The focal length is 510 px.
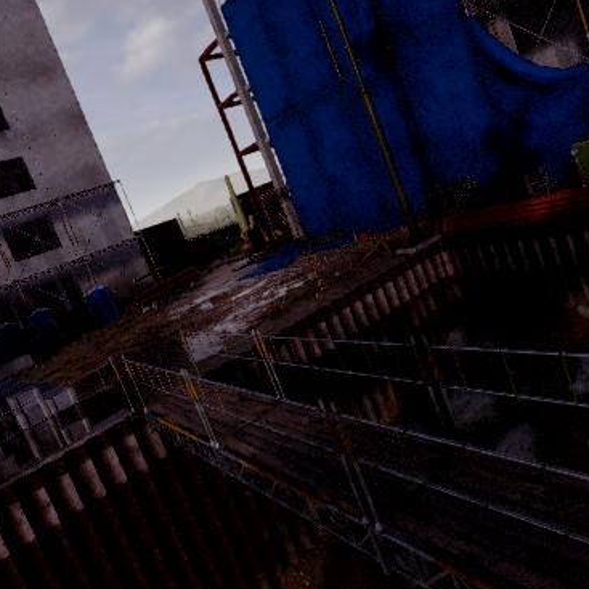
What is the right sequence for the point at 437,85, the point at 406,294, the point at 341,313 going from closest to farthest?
the point at 341,313, the point at 406,294, the point at 437,85

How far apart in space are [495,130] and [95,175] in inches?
1022

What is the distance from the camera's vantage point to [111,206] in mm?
35179

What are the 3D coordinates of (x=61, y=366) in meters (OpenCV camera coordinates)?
(-10.24, 3.09, 23.09)

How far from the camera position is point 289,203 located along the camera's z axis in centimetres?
3827

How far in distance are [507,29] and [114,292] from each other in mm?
27947

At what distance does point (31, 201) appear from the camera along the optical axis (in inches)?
1281

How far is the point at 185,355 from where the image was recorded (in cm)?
1585

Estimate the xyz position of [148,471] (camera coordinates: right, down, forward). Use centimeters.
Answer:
(-339, 404, 1235)

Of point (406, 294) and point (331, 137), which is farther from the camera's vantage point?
point (331, 137)

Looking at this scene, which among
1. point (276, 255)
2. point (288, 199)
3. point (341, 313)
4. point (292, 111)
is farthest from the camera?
point (288, 199)

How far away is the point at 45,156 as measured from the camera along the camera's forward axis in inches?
1300

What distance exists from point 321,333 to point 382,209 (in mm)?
14530

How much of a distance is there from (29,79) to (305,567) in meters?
33.1

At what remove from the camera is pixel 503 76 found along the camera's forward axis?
1963cm

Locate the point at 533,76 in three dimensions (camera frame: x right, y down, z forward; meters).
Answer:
(8.80, -8.06, 18.17)

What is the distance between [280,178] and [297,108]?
27.9ft

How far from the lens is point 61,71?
33630mm

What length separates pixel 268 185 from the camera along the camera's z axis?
164 ft

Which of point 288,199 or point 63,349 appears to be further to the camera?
point 288,199

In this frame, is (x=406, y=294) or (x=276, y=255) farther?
(x=276, y=255)

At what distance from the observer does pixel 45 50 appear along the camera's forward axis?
109ft

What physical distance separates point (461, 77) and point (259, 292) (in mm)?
12505
